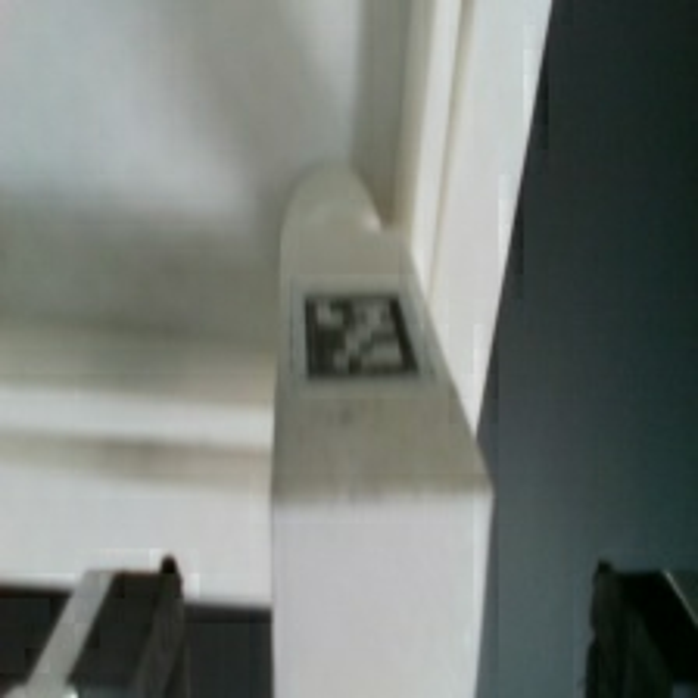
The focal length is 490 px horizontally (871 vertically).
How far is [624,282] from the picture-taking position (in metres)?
0.185

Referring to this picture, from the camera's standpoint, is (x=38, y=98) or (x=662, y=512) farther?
(x=662, y=512)

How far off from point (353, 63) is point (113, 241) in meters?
0.079

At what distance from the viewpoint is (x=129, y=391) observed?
138mm

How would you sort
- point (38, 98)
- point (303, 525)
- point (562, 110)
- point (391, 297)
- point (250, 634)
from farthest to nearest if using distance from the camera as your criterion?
point (250, 634) → point (562, 110) → point (38, 98) → point (391, 297) → point (303, 525)

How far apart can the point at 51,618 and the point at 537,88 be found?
0.200 m

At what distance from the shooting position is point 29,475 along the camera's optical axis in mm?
135

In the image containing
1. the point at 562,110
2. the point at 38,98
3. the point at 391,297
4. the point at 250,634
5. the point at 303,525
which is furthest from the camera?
the point at 250,634

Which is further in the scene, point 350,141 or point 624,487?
point 624,487

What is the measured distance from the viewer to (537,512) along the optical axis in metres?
0.204

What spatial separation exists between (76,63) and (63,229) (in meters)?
0.028

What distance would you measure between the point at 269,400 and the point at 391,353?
0.066 metres

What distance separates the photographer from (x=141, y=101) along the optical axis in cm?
14.3

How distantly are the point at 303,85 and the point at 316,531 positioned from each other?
0.100 meters

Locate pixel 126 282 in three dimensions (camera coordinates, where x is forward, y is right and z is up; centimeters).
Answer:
(15.4, -7.1, 1.1)

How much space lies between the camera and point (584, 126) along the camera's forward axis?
0.168m

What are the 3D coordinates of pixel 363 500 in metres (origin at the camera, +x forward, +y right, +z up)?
(0.069, 0.001, -0.012)

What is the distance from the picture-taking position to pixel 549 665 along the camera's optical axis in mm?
224

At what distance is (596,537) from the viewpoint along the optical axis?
0.693ft

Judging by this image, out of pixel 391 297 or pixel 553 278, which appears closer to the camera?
pixel 391 297

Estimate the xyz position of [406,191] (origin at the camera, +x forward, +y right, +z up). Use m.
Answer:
(0.145, 0.016, 0.025)

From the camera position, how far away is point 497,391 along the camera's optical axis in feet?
0.615

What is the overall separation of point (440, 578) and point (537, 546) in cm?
15.1
